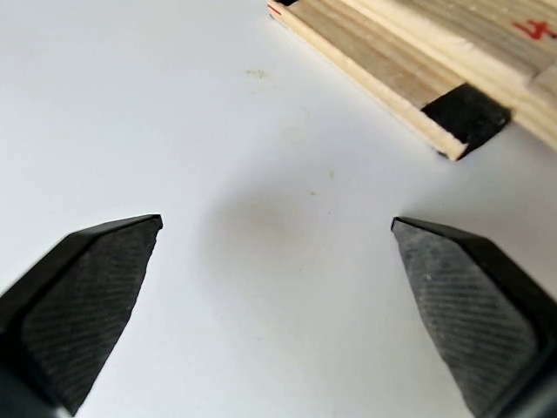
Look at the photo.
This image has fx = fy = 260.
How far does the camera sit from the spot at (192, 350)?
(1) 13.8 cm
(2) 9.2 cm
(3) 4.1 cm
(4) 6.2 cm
2

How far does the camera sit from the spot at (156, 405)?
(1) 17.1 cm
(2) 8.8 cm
2

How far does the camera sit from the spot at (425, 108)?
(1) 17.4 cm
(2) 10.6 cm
2

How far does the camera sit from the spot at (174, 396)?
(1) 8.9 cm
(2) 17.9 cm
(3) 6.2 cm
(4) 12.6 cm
1

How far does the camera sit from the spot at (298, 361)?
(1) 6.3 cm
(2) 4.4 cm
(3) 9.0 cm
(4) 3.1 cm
3

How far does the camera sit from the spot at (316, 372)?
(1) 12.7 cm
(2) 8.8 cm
2

